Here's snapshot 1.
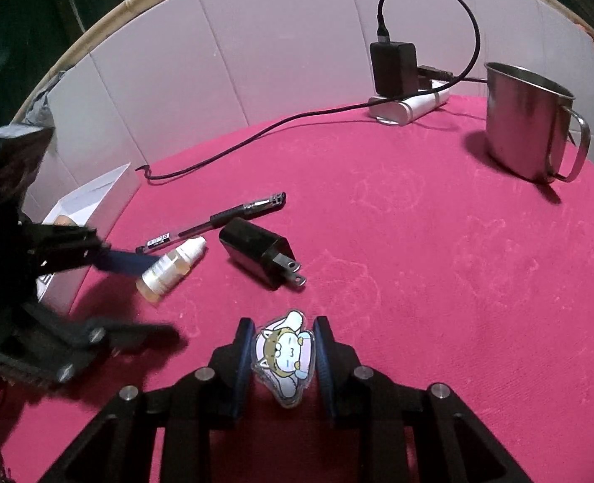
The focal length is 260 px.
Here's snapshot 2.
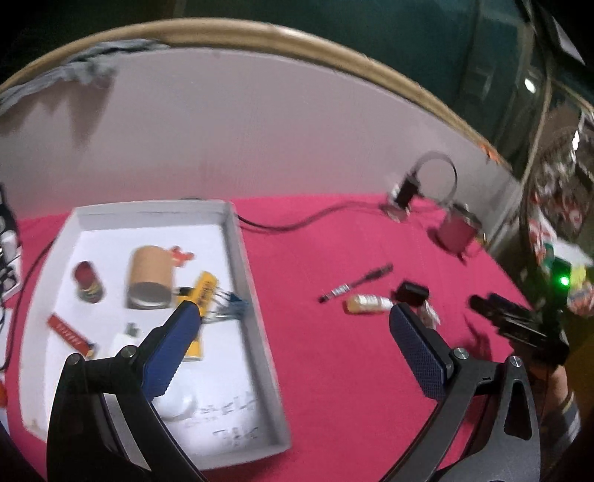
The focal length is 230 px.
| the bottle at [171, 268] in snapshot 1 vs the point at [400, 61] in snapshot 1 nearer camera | bottle at [171, 268] in snapshot 1 |
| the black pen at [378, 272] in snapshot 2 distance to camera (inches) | 12 |
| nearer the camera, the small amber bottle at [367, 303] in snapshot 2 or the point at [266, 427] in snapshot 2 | point at [266, 427] in snapshot 2 |
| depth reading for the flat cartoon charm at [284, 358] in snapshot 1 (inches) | 4 |
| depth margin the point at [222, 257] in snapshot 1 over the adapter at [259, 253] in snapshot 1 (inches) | 2 |
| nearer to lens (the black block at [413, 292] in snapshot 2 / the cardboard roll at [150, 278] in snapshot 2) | cardboard roll |
